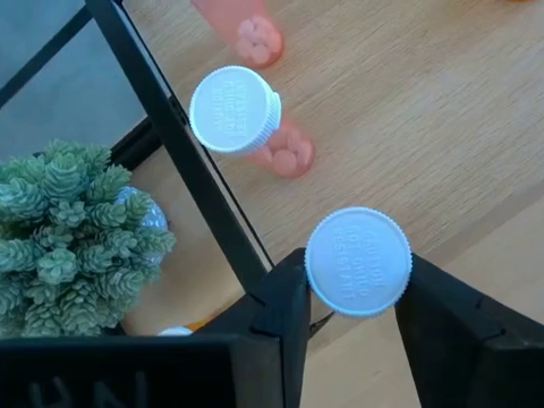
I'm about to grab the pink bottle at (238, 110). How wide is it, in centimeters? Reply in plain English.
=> To grasp the pink bottle at (238, 110), the gripper must open about 2.4 cm.
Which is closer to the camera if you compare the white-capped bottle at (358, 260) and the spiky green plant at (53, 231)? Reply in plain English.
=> Comparing how far the white-capped bottle at (358, 260) and the spiky green plant at (53, 231) are from the camera, the nearer is the white-capped bottle.
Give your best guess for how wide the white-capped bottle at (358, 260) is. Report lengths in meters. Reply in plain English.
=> Side to side, the width of the white-capped bottle at (358, 260) is about 0.026 m.
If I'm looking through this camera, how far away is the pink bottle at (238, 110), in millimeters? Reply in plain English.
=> In camera coordinates, the pink bottle at (238, 110) has a depth of 111 mm.
